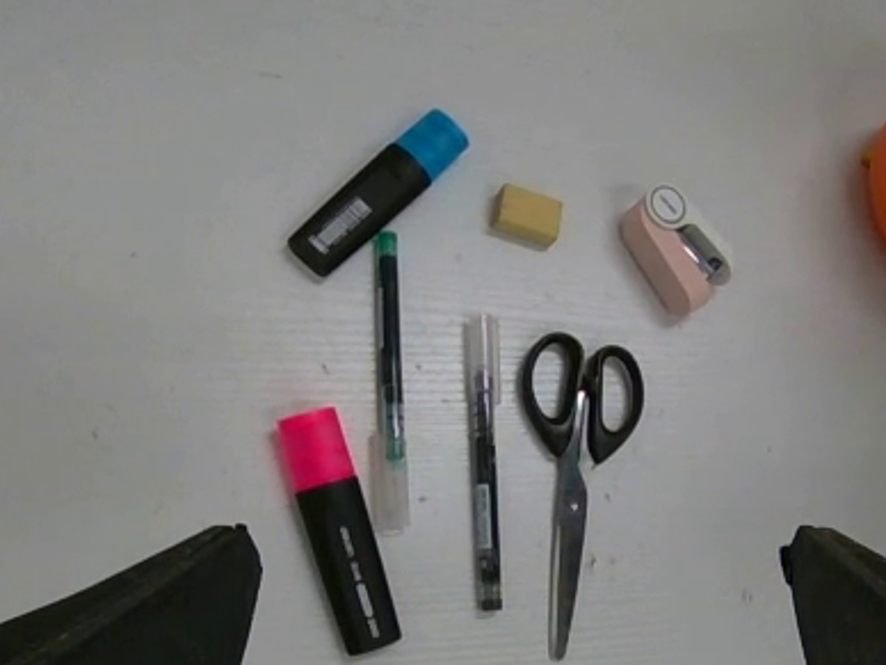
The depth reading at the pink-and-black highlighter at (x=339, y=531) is 37.2 centimetres.
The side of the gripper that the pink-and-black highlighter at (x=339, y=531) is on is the left.
